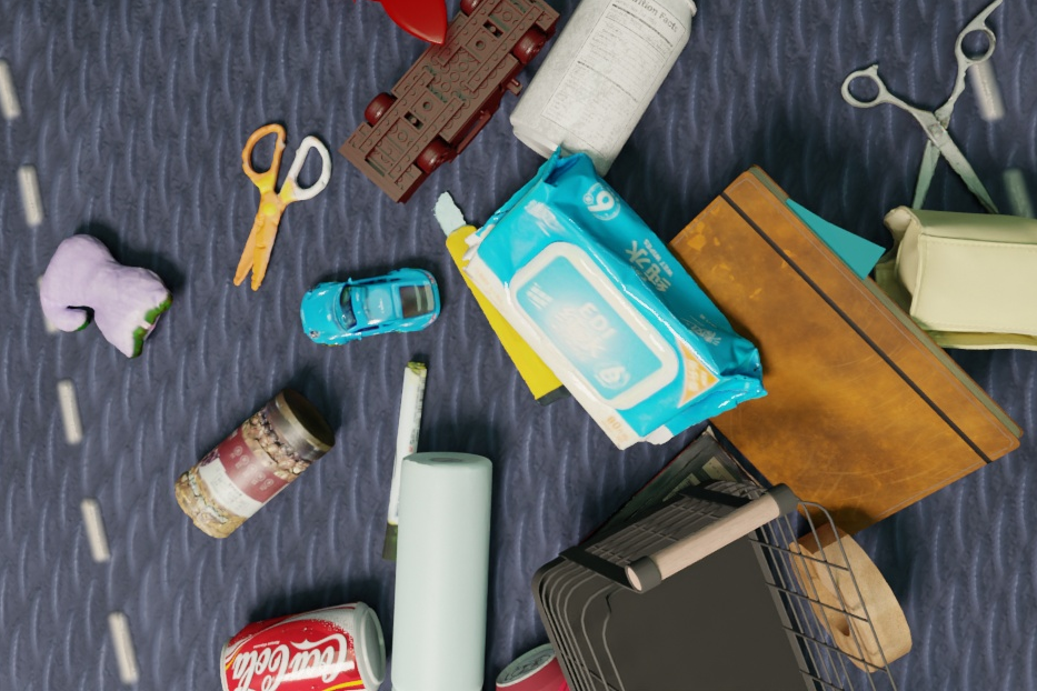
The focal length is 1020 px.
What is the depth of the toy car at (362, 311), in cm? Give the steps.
Opposite edges: (300, 319), (439, 295)
Actual span across the view ~ 10.2 cm
Span in the image = sqrt((439 - 300)**2 + (319 - 295)**2) = 141 px
Depth = focal length * actual span / span in the image = 1020 * 10.2 / 141 = 73.8 cm
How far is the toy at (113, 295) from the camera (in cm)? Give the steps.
Opposite edges: (46, 267), (153, 330)
Actual span across the view ~ 9.3 cm
Span in the image = sqrt((153 - 46)**2 + (330 - 267)**2) = 124 px
Depth = focal length * actual span / span in the image = 1020 * 9.3 / 124 = 76.5 cm
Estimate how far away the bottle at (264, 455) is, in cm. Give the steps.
Opposite edges: (189, 518), (318, 410)
Actual span across the view ~ 12.1 cm
Span in the image = sqrt((318 - 189)**2 + (518 - 410)**2) = 168 px
Depth = focal length * actual span / span in the image = 1020 * 12.1 / 168 = 73.5 cm
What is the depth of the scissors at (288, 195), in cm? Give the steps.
Opposite edges: (268, 124), (257, 289)
Actual span across the view ~ 12.4 cm
Span in the image = sqrt((268 - 257)**2 + (289 - 124)**2) = 165 px
Depth = focal length * actual span / span in the image = 1020 * 12.4 / 165 = 76.7 cm
